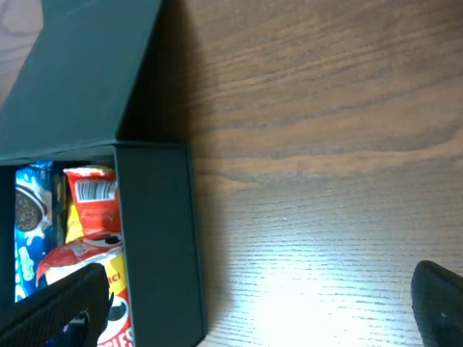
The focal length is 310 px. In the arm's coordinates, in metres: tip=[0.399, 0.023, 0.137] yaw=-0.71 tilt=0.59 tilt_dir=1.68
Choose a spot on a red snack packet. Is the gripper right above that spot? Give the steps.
Red snack packet: pixel (92, 179)
Going straight down, the gripper lands at: (345, 213)
Error right in the picture ≈ -0.216 m
Error up in the picture ≈ 0.020 m
Picture right, in the arm's axes = (cos(yaw), sin(yaw)) = (cos(-0.71), sin(-0.71)) = (0.758, -0.652)
Picture up, in the arm's axes = (-sin(yaw), cos(yaw)) = (0.652, 0.758)
Move = error right · picture right + error up · picture up = -0.216 · (0.758, -0.652) + 0.020 · (0.652, 0.758) = (-0.151, 0.156) m
Goal = tip + move = (0.399, 0.023) + (-0.151, 0.156) = (0.248, 0.179) m
Distance to move = √((-0.151)² + 0.156²) = 0.217 m
Lined up (within 0.02 m)? 0.217 ≥ 0.02, so no
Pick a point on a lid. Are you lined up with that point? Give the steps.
Lid: pixel (64, 107)
Going straight down, the gripper lands at: (345, 213)
Error right in the picture ≈ -0.226 m
Error up in the picture ≈ 0.083 m
Picture right, in the arm's axes = (cos(yaw), sin(yaw)) = (cos(-0.71), sin(-0.71)) = (0.758, -0.652)
Picture up, in the arm's axes = (-sin(yaw), cos(yaw)) = (0.652, 0.758)
Move = error right · picture right + error up · picture up = -0.226 · (0.758, -0.652) + 0.083 · (0.652, 0.758) = (-0.117, 0.210) m
Goal = tip + move = (0.399, 0.023) + (-0.117, 0.210) = (0.282, 0.233) m
Distance to move = √((-0.117)² + 0.210²) = 0.240 m
Lined up (within 0.02 m)? 0.240 ≥ 0.02, so no
